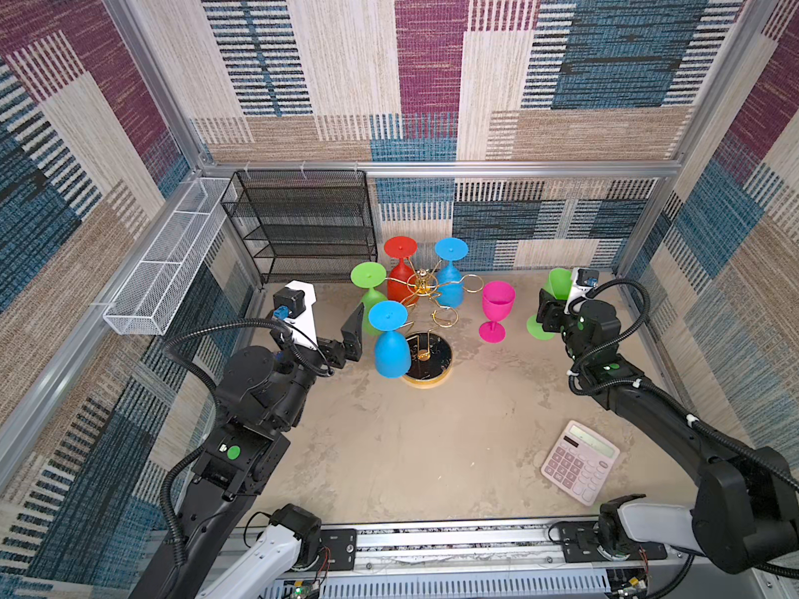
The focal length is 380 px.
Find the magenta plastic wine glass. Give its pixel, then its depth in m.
(498, 298), 0.956 m
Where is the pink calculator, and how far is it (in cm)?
(579, 451), 84.5 cm
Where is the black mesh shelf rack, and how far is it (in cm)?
(277, 216), 109.0 cm
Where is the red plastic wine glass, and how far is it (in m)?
(401, 284), 0.797 m
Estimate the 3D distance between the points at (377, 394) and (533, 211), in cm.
68.0
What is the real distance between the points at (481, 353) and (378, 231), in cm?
47.4
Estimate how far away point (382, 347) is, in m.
0.798
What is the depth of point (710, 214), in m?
0.870
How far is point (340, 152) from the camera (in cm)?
94.1
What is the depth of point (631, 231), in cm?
115.3
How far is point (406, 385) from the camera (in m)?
0.979
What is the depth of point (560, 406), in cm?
94.5
